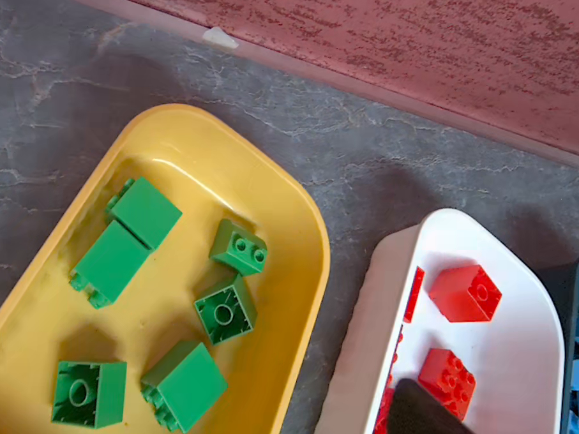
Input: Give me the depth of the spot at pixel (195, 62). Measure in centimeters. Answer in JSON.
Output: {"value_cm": 36.1}
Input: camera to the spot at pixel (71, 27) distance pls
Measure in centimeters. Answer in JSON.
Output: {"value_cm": 30.0}
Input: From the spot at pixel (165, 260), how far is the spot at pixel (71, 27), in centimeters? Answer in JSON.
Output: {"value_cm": 18.8}
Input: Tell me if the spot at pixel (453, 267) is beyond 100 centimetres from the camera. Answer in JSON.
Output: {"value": false}
